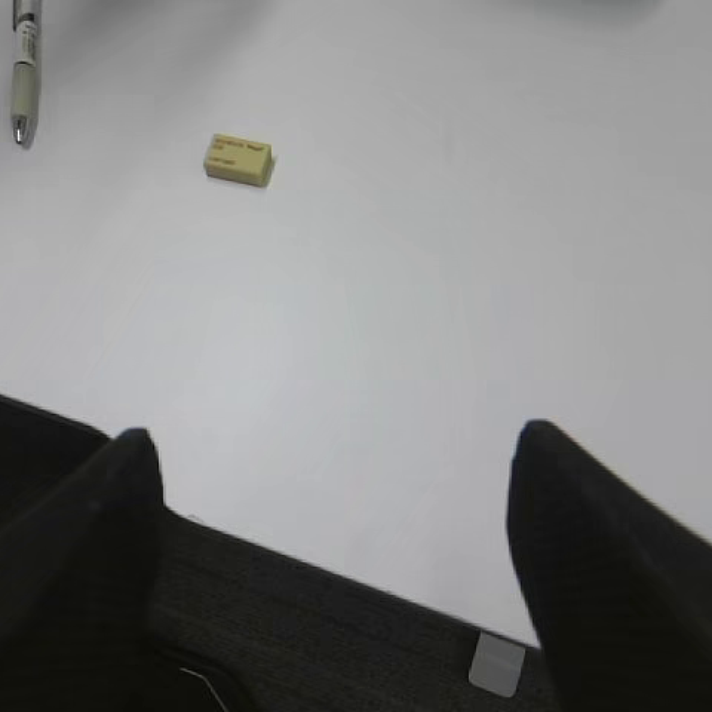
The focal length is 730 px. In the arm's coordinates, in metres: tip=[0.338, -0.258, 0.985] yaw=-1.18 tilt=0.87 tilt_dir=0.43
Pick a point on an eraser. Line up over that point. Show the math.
Eraser: pixel (233, 159)
Where the gripper would land: (360, 650)
Gap right in the image ≈ -0.057 m
Gap up in the image ≈ 0.215 m
Image right, in the arm's axes = (cos(yaw), sin(yaw)) = (cos(-1.18), sin(-1.18)) = (0.381, -0.925)
Image up, in the arm's axes = (-sin(yaw), cos(yaw)) = (0.925, 0.381)
Move = gap right * image right + gap up * image up = -0.057 * (0.381, -0.925) + 0.215 * (0.925, 0.381) = (0.177, 0.135) m
New position = tip + move = (0.338, -0.258) + (0.177, 0.135) = (0.515, -0.123) m
Distance to move = sqrt(0.177^2 + 0.135^2) = 0.223 m
Lined up before the move (within 0.02 m)? 0.223 >= 0.02, so no
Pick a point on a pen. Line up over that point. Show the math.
Pen: pixel (25, 82)
Where the gripper would land: (360, 650)
Gap right in the image ≈ -0.175 m
Gap up in the image ≈ 0.272 m
Image right, in the arm's axes = (cos(yaw), sin(yaw)) = (cos(-1.18), sin(-1.18)) = (0.381, -0.925)
Image up, in the arm's axes = (-sin(yaw), cos(yaw)) = (0.925, 0.381)
Move = gap right * image right + gap up * image up = -0.175 * (0.381, -0.925) + 0.272 * (0.925, 0.381) = (0.185, 0.266) m
New position = tip + move = (0.338, -0.258) + (0.185, 0.266) = (0.523, 0.008) m
Distance to move = sqrt(0.185^2 + 0.266^2) = 0.324 m
Lined up before the move (within 0.02 m)? 0.324 >= 0.02, so no
